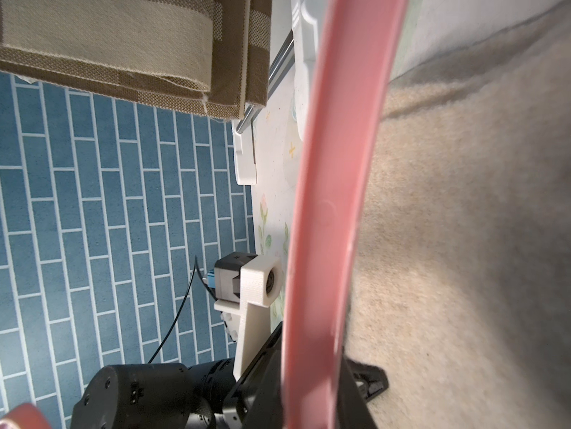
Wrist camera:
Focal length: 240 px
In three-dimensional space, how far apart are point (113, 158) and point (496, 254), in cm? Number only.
71.2
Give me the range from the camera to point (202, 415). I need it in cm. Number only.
20.1
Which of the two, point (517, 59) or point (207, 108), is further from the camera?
point (207, 108)
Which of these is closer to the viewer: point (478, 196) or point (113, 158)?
point (478, 196)
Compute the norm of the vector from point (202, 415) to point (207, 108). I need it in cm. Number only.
27.1
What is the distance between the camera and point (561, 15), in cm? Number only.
9.8
